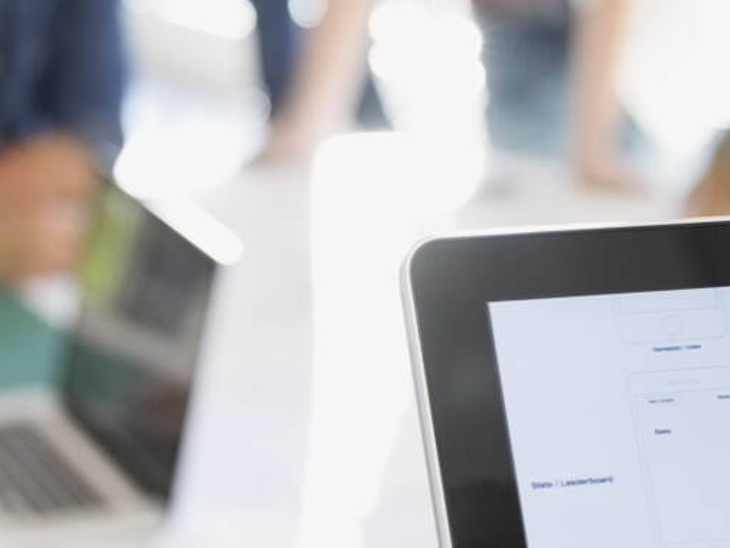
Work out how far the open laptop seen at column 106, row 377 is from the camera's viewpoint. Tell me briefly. Around 1919 mm.
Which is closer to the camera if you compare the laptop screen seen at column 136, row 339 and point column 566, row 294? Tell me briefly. Closer: point column 566, row 294
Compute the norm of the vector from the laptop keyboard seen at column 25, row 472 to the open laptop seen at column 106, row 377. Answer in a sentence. I get 115 mm.
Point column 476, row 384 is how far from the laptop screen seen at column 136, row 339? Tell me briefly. Best guess: 894 mm.
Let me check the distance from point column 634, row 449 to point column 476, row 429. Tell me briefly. Looks like 66 mm.
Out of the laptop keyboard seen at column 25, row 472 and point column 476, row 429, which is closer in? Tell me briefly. Point column 476, row 429, it seems.
